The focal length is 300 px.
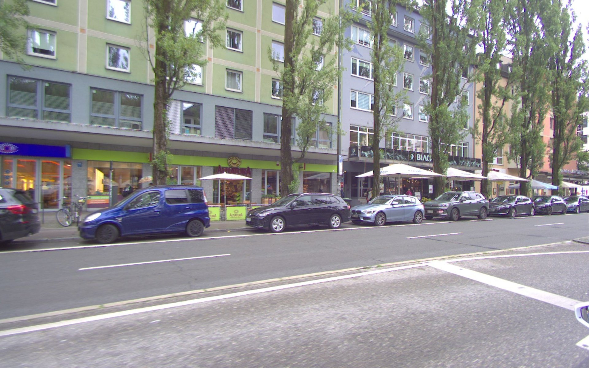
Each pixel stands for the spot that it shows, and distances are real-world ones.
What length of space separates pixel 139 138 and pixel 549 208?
2931 cm

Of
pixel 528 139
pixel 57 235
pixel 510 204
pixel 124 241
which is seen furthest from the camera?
pixel 528 139

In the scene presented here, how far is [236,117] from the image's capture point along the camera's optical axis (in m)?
22.0

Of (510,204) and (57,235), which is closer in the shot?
(57,235)

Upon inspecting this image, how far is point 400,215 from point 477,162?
25698 millimetres

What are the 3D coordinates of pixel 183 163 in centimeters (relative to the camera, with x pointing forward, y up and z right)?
(2034, 148, -759)

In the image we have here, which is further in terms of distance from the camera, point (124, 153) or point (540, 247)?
point (124, 153)

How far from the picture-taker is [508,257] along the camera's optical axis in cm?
646

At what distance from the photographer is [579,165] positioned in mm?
51939

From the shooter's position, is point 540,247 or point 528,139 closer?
point 540,247

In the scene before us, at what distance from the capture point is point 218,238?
372 inches

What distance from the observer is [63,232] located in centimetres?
1002

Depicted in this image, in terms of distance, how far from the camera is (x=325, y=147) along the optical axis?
77.3 feet

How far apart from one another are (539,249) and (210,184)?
18235 mm

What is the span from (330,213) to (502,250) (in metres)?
6.53

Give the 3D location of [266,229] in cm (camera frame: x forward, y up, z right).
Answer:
(1156, -160, -116)

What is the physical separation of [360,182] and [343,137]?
4752 millimetres

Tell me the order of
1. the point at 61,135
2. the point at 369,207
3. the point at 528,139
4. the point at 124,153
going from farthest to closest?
the point at 528,139 → the point at 124,153 → the point at 61,135 → the point at 369,207

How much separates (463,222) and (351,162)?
13596mm

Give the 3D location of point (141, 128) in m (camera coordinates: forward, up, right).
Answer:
(17.26, 3.16, -8.88)

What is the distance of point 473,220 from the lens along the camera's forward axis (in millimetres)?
15442

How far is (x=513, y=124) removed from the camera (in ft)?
90.7

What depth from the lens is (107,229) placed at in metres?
8.82
